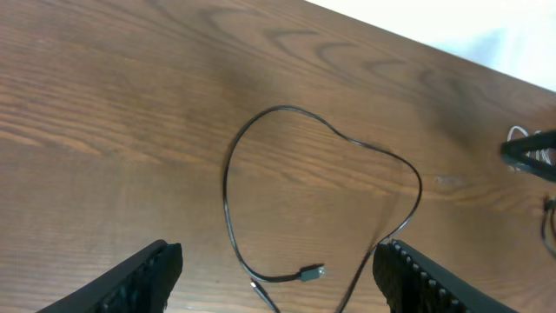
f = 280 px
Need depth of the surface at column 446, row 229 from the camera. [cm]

51.3cm

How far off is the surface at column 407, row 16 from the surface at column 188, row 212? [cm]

54.6cm

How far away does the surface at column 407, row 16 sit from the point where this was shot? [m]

0.557m

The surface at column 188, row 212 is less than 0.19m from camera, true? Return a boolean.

false

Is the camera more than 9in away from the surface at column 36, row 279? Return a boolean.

true

